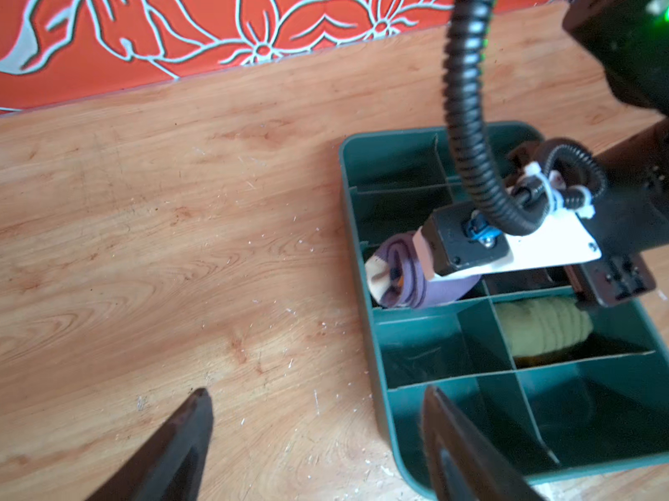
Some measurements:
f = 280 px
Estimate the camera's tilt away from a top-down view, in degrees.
24°
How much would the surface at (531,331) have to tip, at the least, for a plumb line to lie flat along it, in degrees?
76°
